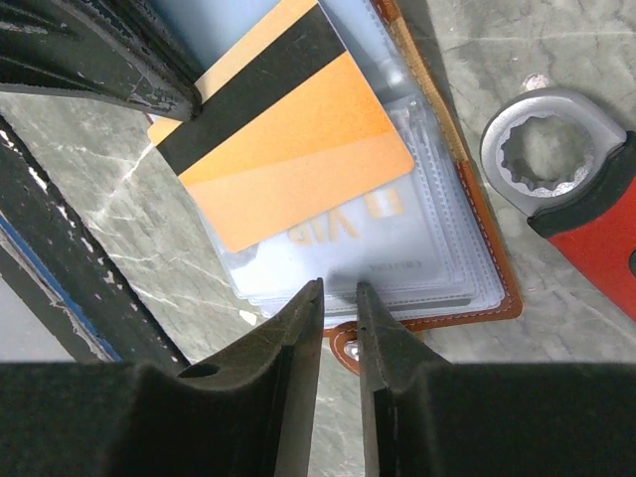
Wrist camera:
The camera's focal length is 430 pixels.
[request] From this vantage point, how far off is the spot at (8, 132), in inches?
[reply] 8.9 in
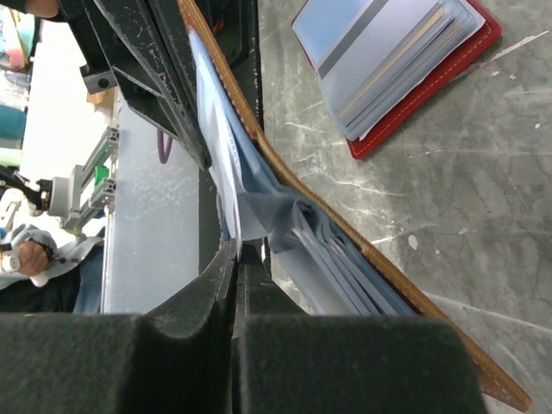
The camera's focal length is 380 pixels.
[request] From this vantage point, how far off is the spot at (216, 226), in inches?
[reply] 15.5 in
